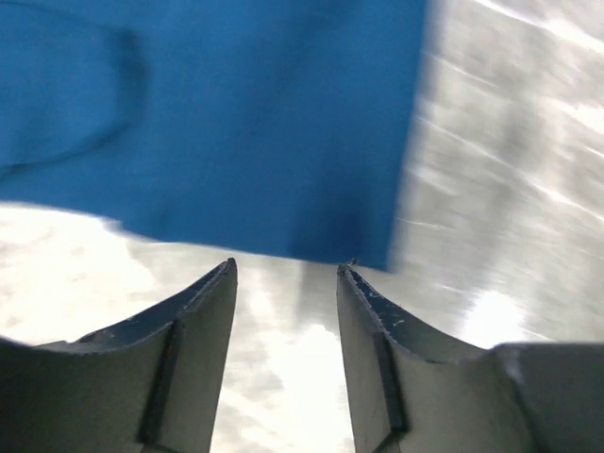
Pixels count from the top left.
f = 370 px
<question>Depth of the surface at (528, 95) from the viewer?</question>
<answer>approximately 20.2 cm</answer>
<question>Between the surface at (481, 277) and the surface at (157, 172), which is further from where the shot was taken?</question>
<answer>the surface at (157, 172)</answer>
<question>distance from camera to the surface at (39, 264)?</question>
<answer>approximately 27.2 cm</answer>
<question>What's the extra depth of the surface at (38, 285) beyond the surface at (586, 303)?</question>
<answer>approximately 8.0 cm</answer>
<question>Not the pixel distance, the real one: how far is the surface at (157, 172) from the surface at (481, 277)?</question>
<answer>approximately 21.1 cm</answer>
